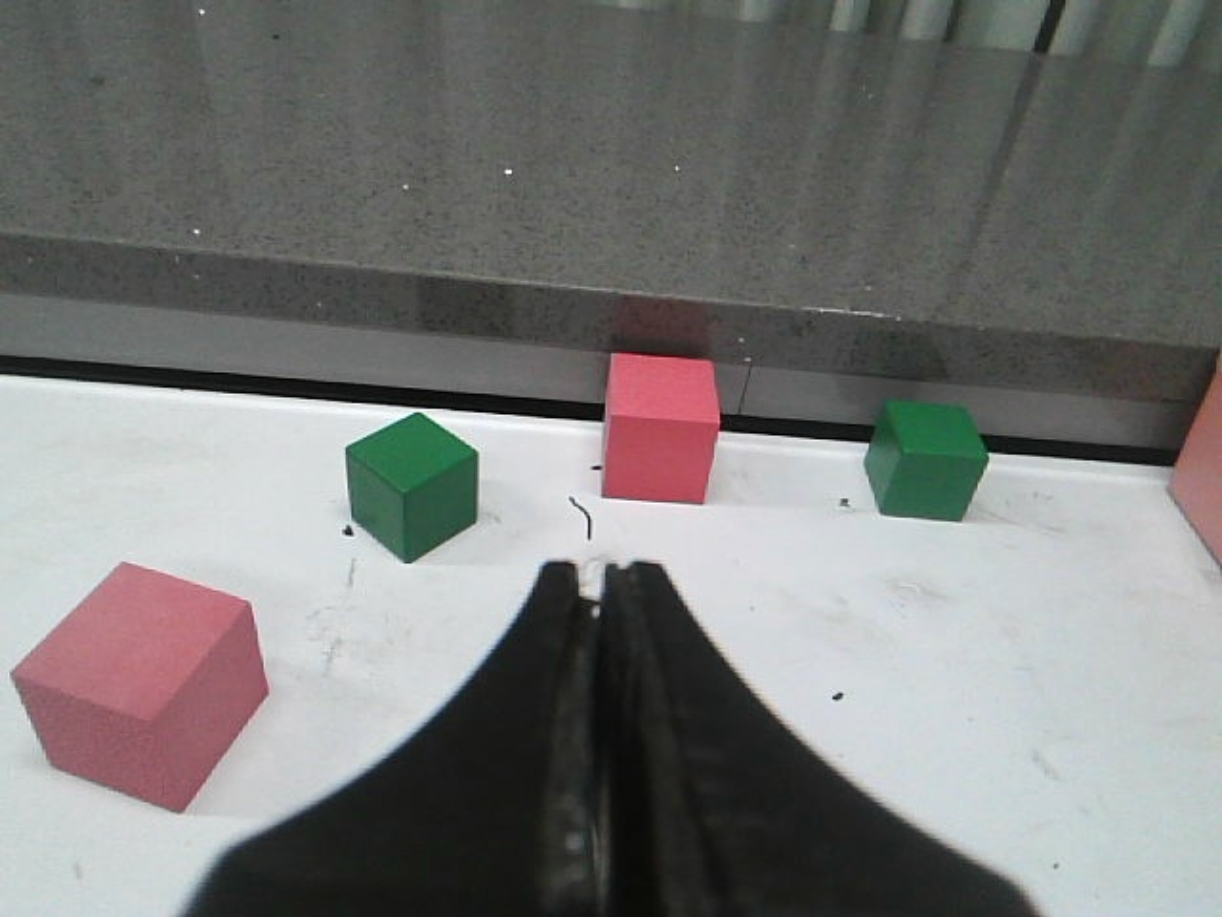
Q1. Exceeds 3 cm in width: the pink cube at pixel <146, 682>?
A1. yep

Q2. Tell me the width of the green cube at pixel <413, 476> in the real world. Round it.
A2. approximately 7 cm

Q3. Depth reading at the green cube at pixel <413, 476>? Round it.
A3. approximately 46 cm

